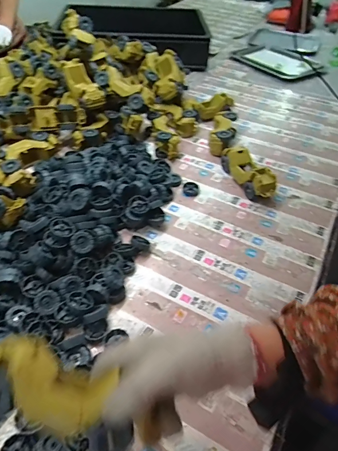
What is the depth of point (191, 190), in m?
0.791
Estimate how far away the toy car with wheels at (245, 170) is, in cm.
75.2
